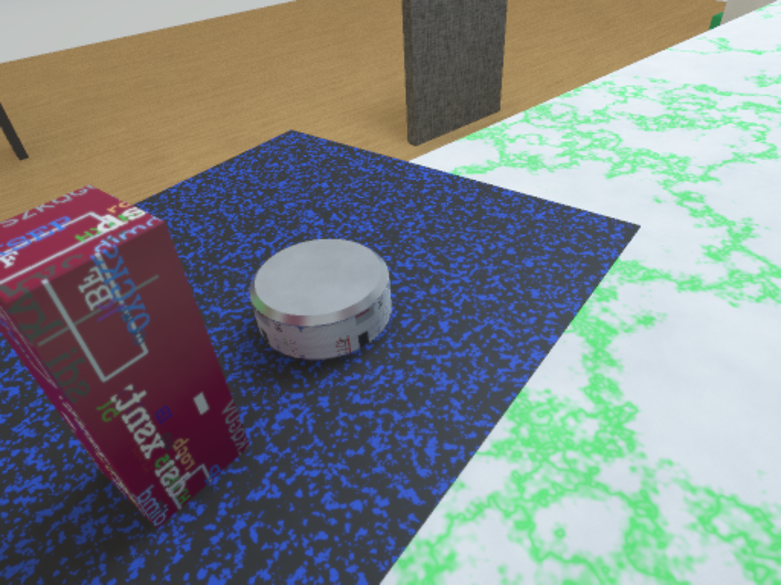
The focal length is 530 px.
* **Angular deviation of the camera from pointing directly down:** 51 deg
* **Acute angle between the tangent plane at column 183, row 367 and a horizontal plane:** 90 deg
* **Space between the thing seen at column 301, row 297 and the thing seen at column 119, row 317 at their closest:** 5.2 cm
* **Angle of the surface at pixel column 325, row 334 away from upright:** 0 deg
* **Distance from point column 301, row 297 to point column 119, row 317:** 12.7 cm
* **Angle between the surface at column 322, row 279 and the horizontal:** 0 deg
